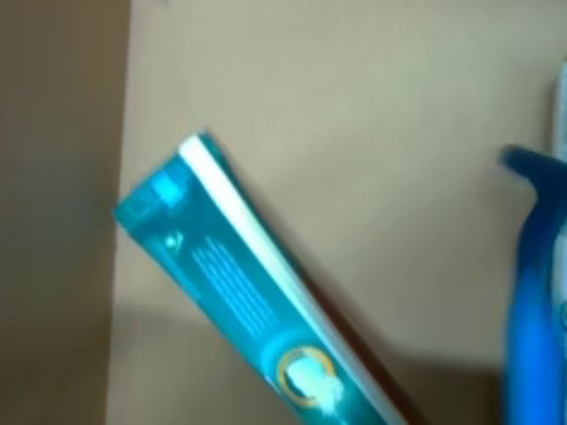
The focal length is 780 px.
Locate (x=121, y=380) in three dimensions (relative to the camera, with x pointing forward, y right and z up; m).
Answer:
(0.237, -0.045, -0.049)

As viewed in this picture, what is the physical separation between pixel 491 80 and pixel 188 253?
0.091 m

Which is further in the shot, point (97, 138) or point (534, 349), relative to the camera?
point (97, 138)

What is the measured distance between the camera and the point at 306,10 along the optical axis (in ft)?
0.704

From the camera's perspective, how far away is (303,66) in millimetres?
215

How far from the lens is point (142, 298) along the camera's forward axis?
0.767 ft

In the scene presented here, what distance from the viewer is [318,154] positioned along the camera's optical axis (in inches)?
8.46

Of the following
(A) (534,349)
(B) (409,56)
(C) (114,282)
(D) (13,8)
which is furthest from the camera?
(C) (114,282)

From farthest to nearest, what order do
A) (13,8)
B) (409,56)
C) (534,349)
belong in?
1. (409,56)
2. (13,8)
3. (534,349)

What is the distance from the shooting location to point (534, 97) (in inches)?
7.67

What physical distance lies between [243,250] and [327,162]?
0.107ft

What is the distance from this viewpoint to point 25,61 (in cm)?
19.0

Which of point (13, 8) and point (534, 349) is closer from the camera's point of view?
point (534, 349)

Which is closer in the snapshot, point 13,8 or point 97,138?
point 13,8

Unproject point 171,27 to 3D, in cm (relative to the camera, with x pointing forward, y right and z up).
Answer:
(22.7, -2.8, 4.9)

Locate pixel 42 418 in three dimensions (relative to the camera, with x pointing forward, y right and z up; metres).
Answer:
(0.210, -0.058, -0.052)

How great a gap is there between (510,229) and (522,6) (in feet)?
0.188

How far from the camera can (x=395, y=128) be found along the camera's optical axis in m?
0.208

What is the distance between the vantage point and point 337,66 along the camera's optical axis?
0.212m

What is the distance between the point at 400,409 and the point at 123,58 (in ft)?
0.393

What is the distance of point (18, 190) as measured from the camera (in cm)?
19.2

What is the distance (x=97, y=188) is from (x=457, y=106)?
97mm

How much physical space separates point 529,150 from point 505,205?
16mm
